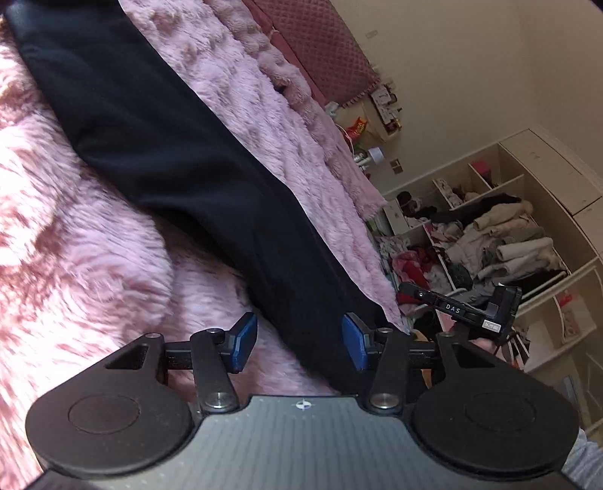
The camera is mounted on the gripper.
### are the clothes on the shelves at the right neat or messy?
messy and piled up

### Identify the one closer to the camera: the spot at pixel <526, 198> or the spot at pixel <404, 412>.
The spot at pixel <404, 412>.

### Need depth of the spot at pixel <516, 382> from the camera. A rough figure will do.
Approximately 6cm.

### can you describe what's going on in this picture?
it's a bedroom seen at a tilt, with a long black garment lying across a plush pink surface. in the background there's a shelving unit stuffed with clothes, and another handheld gripper is visible on the right. the camera's own gripper, with blue-tipped fingers, is along the bottom.

### I want to know how far the pants seen at <181, 166> is from the camera. A rough figure will do.
Approximately 17cm.

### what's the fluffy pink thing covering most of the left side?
it's a fuzzy pink blanket spread over a bed.

